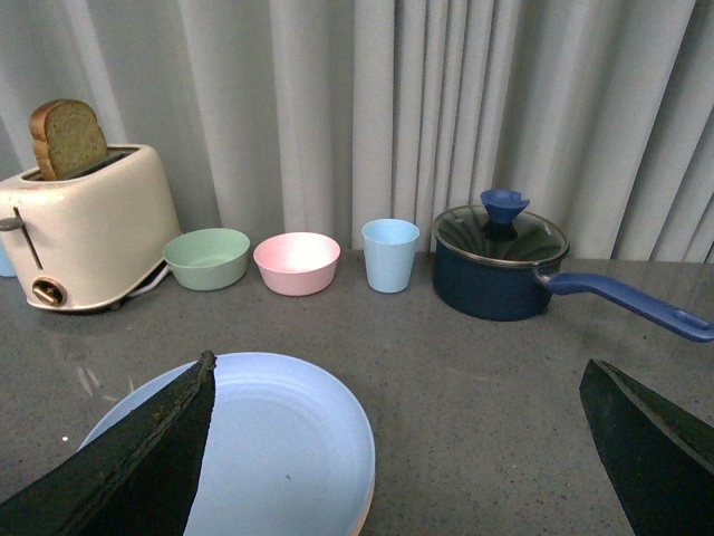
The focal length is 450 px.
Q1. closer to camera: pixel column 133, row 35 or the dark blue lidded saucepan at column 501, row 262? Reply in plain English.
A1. The dark blue lidded saucepan at column 501, row 262 is nearer the lens.

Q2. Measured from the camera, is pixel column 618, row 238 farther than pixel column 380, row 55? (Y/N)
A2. Y.

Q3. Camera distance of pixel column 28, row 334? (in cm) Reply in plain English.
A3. Close to 51.7 cm.

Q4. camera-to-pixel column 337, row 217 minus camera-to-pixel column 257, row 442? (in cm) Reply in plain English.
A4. Roughly 32.4 cm farther from the camera.

